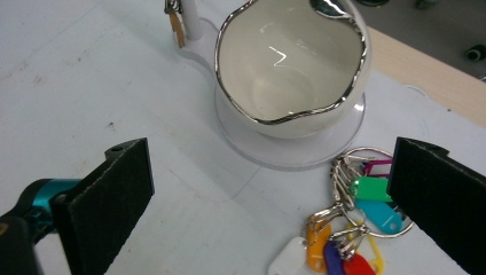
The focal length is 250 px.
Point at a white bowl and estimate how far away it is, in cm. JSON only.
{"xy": [294, 60], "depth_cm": 26.7}
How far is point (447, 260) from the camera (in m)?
0.221
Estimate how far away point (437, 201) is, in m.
0.074
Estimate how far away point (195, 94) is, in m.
0.297
